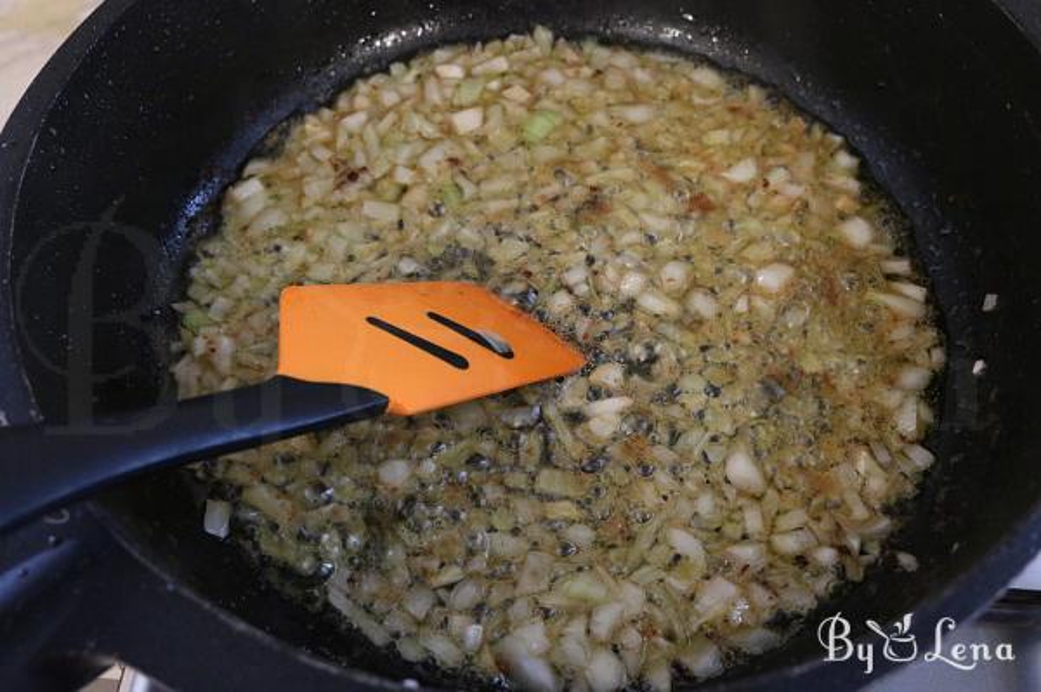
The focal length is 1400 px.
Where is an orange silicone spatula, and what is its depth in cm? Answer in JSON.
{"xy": [417, 340], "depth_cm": 40.6}
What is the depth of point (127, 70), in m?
0.436
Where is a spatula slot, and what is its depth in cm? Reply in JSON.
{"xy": [420, 344], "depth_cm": 40.5}
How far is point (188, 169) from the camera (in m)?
0.483
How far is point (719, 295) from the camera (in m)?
0.451
